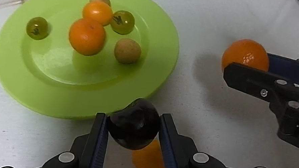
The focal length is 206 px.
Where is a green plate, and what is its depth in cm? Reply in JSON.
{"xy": [35, 71], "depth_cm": 20.4}
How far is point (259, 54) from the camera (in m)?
0.142
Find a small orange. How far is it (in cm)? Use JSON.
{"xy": [148, 161], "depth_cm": 14.6}
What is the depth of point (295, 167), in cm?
16.5
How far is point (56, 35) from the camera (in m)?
0.244
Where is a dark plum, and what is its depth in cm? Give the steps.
Position in the image: (134, 128)
Edge pixels: (112, 138), (158, 114)
Span in pixels = sqrt((158 - 112)^2 + (138 - 114)^2) = 52 px
Real span ≈ 2.9 cm
Distance = focal length * real span / span in pixels = 206 * 2.9 / 52 = 11.5 cm
